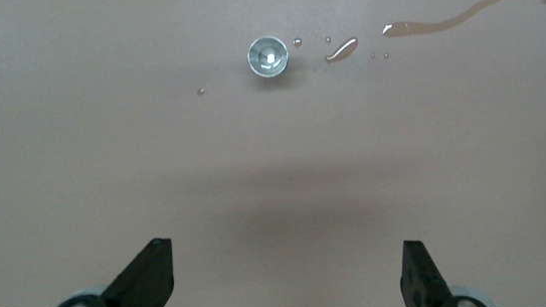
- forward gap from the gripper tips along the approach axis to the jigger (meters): 0.418
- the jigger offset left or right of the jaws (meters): left 0.058
